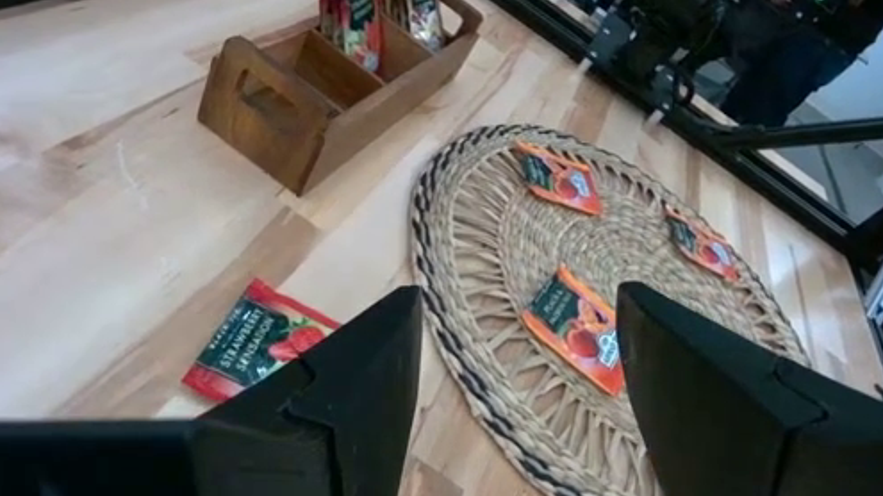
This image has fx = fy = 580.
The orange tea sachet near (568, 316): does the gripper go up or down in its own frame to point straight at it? Down.
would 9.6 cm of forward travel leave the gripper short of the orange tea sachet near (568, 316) Yes.
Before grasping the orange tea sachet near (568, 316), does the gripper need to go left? No.
